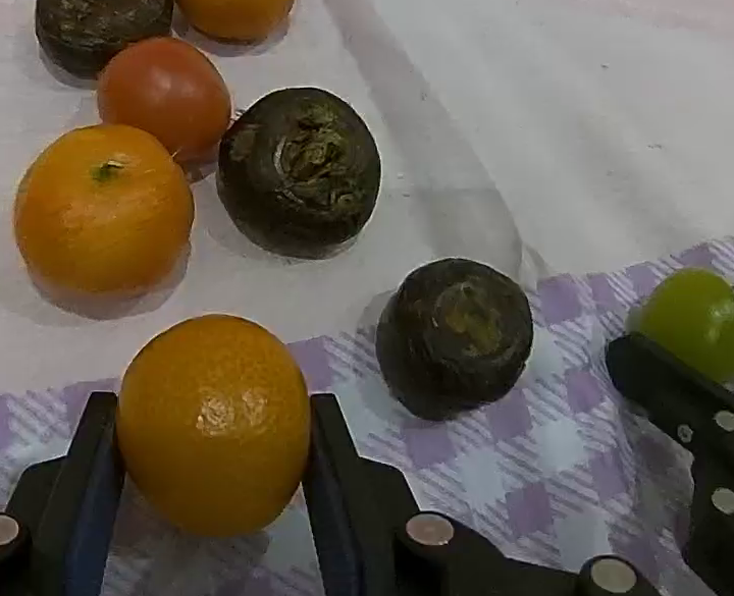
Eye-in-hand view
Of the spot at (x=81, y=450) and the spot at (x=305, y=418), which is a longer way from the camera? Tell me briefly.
That's the spot at (x=305, y=418).

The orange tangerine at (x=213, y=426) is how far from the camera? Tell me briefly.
10 centimeters.

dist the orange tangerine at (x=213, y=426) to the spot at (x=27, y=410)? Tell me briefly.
Estimated: 6 centimeters.

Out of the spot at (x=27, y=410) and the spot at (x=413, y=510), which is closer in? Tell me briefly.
The spot at (x=413, y=510) is the nearer one.

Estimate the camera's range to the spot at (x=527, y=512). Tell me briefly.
It's about 16 centimeters away.

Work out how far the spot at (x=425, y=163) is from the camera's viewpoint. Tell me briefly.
Maybe 18 centimeters.

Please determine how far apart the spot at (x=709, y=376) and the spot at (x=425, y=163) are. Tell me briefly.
~11 centimeters

